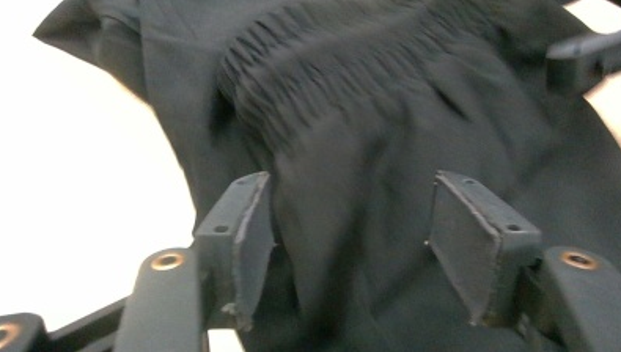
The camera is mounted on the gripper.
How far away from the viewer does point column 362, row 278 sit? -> 15.5 centimeters
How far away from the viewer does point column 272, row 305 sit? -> 13.8 centimeters
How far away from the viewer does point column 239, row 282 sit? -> 7.2 centimeters
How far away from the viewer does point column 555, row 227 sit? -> 19.3 centimeters
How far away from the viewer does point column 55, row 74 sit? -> 19.4 centimeters
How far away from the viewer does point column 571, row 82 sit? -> 16.5 centimeters
